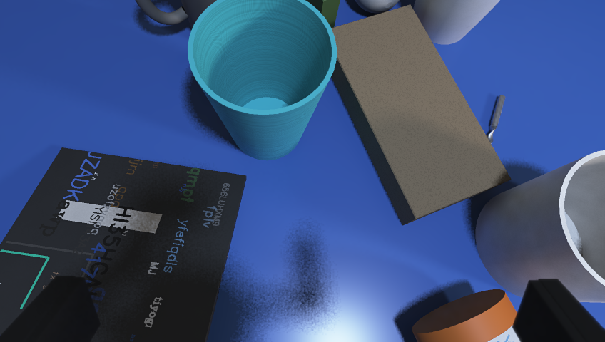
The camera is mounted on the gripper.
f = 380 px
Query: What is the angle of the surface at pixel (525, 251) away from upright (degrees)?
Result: 0
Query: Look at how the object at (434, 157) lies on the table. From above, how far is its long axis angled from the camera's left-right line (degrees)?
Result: 68
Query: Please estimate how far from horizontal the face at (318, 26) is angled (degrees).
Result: 83
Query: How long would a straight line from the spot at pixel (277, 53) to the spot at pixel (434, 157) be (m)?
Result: 0.146
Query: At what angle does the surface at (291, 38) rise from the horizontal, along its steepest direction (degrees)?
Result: 83
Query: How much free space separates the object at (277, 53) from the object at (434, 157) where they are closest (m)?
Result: 0.039
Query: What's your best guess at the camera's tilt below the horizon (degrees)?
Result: 72
